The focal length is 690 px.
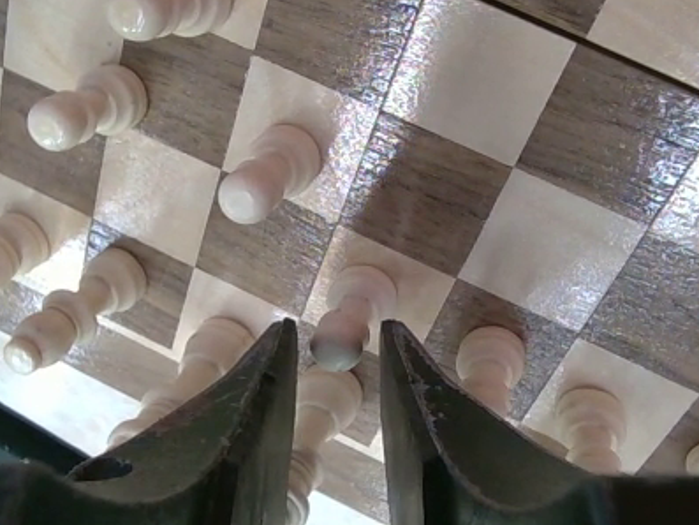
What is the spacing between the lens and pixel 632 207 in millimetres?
141

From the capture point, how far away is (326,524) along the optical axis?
0.246 metres

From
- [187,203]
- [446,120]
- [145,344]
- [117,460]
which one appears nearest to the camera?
[117,460]

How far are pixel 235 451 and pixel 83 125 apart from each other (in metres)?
0.091

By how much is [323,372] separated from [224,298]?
0.106 ft

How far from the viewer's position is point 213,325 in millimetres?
184

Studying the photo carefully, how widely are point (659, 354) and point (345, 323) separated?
7.1 centimetres

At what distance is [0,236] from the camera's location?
18.0 cm

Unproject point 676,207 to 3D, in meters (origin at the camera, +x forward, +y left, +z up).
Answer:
(0.139, -0.067, 0.011)

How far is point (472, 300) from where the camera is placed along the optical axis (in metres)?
0.162

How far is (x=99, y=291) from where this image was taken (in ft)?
0.570

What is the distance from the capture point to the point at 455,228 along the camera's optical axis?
155mm

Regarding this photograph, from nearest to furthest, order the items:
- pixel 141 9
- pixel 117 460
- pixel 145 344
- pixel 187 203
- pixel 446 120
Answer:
pixel 117 460 → pixel 141 9 → pixel 446 120 → pixel 187 203 → pixel 145 344

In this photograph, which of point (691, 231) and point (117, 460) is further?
point (691, 231)

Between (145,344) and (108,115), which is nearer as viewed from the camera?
(108,115)

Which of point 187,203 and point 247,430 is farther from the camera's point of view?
point 187,203

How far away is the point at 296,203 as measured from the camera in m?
0.163

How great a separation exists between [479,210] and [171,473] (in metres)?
0.098

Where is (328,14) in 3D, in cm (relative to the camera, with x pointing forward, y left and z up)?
(14.1, 0.4, 5.1)

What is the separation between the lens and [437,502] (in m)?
0.072

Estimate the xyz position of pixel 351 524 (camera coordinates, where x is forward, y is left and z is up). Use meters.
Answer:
(0.243, -0.001, -0.091)

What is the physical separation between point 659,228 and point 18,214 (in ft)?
0.533

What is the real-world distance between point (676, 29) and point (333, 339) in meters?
0.090
